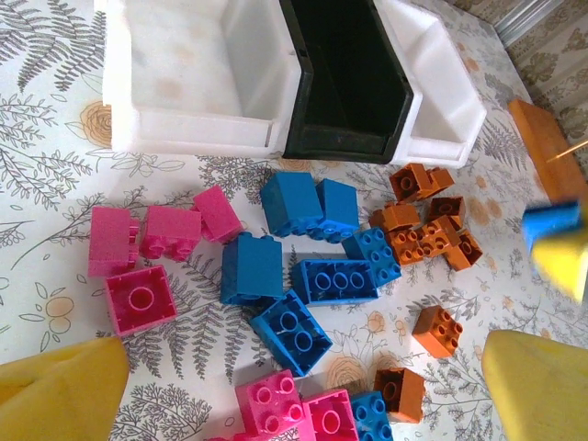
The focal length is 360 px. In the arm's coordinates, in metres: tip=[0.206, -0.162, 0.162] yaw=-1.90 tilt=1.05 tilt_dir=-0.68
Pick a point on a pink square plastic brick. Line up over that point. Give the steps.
Pink square plastic brick: at (140, 296)
Spot straight below the gripper: (175, 387)
Error right in the picture ≈ -0.030 m
Error up in the picture ≈ 0.045 m
Picture right, in the arm's axes = (cos(yaw), sin(yaw)) = (cos(-1.90), sin(-1.90)) = (-0.323, -0.946)
Picture up, in the arm's axes = (-sin(yaw), cos(yaw)) = (0.946, -0.323)
Move = error right × picture right + error up × picture up = -0.030 × (-0.323, -0.946) + 0.045 × (0.946, -0.323) = (0.052, 0.014) m
Goal = tip + move = (0.206, -0.162) + (0.052, 0.014) = (0.258, -0.148) m
Distance to move = √(0.052² + 0.014²) = 0.054 m
Lined up already (within 0.02 m)? 0.054 ≥ 0.02, so no
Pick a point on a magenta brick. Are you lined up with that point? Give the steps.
Magenta brick: at (270, 404)
Spot straight below the gripper: (175, 387)
Error right in the picture ≈ 0.053 m
Error up in the picture ≈ -0.009 m
Picture right, in the arm's axes = (cos(yaw), sin(yaw)) = (cos(-1.90), sin(-1.90)) = (-0.323, -0.946)
Picture up, in the arm's axes = (-sin(yaw), cos(yaw)) = (0.946, -0.323)
Move = error right × picture right + error up × picture up = 0.053 × (-0.323, -0.946) + (-0.009) × (0.946, -0.323) = (-0.026, -0.047) m
Goal = tip + move = (0.206, -0.162) + (-0.026, -0.047) = (0.180, -0.209) m
Distance to move = √((-0.026)² + (-0.047)²) = 0.054 m
Lined up (within 0.02 m)? 0.054 ≥ 0.02, so no
